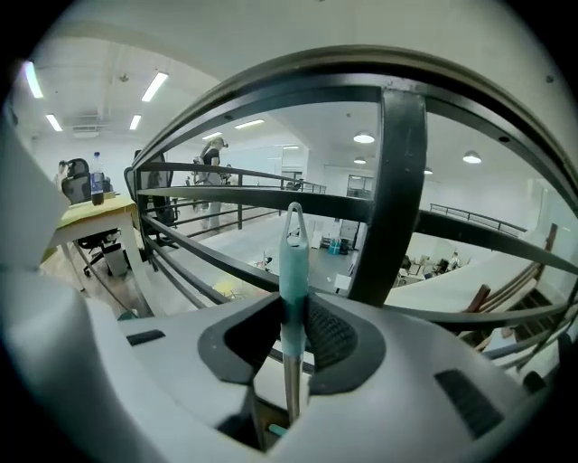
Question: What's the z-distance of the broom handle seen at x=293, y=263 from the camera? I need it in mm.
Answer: 96 millimetres.

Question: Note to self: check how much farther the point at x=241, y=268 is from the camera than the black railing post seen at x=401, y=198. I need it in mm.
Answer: 165 millimetres.

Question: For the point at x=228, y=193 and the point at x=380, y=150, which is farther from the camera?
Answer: The point at x=228, y=193.

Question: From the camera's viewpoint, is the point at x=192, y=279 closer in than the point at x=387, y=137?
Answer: No.

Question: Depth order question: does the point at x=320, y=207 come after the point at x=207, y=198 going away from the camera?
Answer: No.

